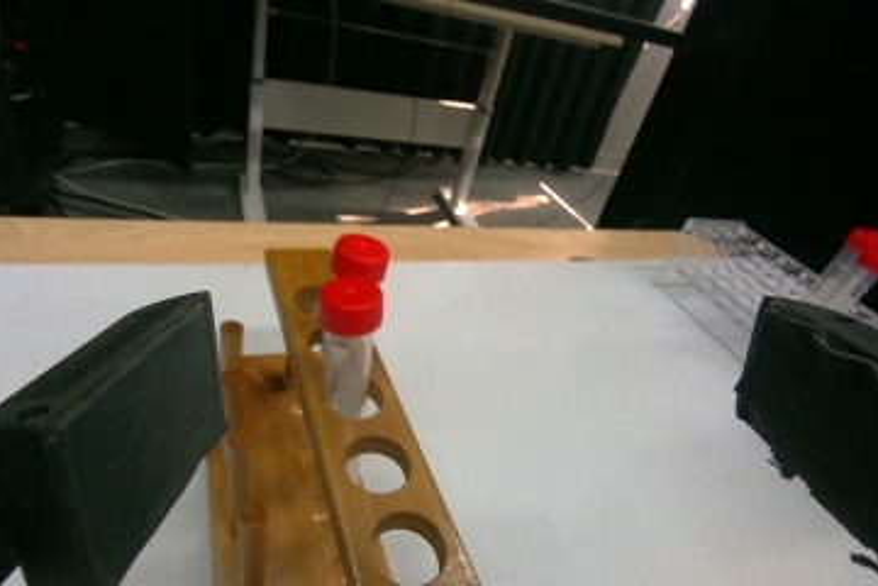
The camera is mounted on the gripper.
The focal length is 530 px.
1. Find the distance between the red cap located at (x=352, y=296) and the camera.
(A) 102 millimetres (B) 170 millimetres
(B)
2. Grasp planning: width of the red cap located at (x=352, y=296)?
(A) 19 millimetres (B) 37 millimetres
(A)
